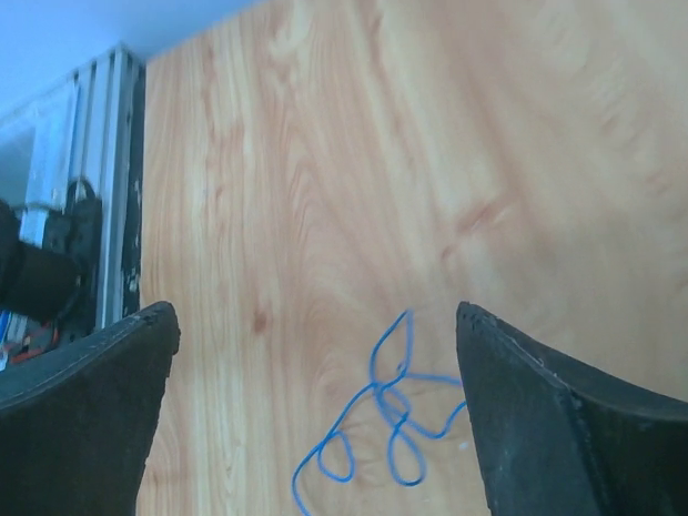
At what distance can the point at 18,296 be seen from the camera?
37.1cm

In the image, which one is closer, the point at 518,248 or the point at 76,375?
the point at 76,375

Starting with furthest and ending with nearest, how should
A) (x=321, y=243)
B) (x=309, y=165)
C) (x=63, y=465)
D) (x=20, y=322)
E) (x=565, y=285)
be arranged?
1. (x=20, y=322)
2. (x=309, y=165)
3. (x=321, y=243)
4. (x=565, y=285)
5. (x=63, y=465)

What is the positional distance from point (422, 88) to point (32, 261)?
1.120 feet

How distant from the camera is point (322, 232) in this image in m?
0.36

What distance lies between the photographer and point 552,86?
32.6cm

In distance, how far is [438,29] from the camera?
0.38m

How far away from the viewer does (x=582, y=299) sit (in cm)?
27.1

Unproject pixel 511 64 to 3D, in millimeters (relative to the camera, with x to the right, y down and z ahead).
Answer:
(120, -139, 344)

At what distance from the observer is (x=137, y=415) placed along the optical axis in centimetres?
11.8

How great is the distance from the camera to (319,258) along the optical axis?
1.146ft

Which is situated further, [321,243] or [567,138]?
[321,243]

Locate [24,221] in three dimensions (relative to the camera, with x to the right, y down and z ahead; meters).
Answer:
(-0.348, -0.040, 0.506)

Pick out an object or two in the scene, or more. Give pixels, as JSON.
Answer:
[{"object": "loose blue cable", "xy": [381, 383]}]

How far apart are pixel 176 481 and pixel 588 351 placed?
280 millimetres

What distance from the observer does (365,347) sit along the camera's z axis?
310 mm

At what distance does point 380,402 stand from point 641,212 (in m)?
0.19

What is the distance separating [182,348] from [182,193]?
14.6 cm
